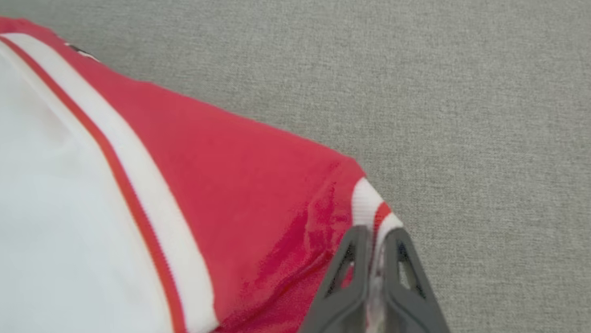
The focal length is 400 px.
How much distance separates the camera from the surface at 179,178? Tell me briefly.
Roughly 6.3 inches from the viewpoint.

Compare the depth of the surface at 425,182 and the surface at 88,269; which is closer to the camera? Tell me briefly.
I'd say the surface at 88,269.

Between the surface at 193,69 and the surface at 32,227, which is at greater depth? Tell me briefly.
Looks like the surface at 193,69.

